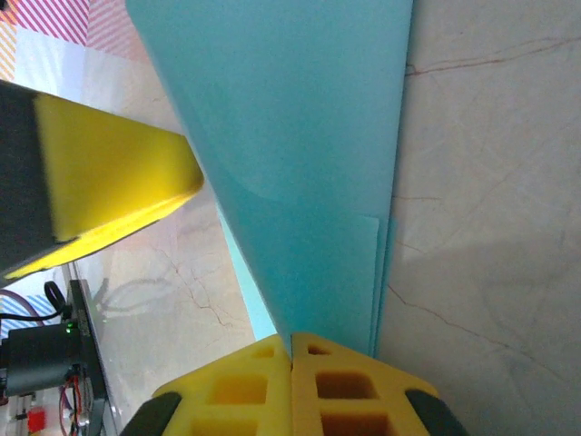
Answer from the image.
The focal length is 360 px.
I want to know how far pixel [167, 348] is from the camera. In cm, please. 19.2 cm
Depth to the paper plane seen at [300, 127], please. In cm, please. 8.9 cm
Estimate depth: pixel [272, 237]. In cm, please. 9.1 cm
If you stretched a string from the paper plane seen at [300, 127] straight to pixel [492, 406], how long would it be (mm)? 71 mm
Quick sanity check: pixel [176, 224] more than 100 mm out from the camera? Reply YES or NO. YES
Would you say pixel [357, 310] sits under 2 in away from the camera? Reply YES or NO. NO
